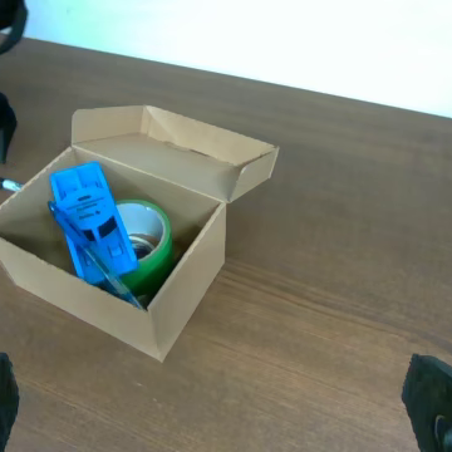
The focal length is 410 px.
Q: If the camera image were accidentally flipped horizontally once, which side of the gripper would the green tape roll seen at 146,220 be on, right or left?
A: Right
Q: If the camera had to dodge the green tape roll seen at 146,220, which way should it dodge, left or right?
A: Right
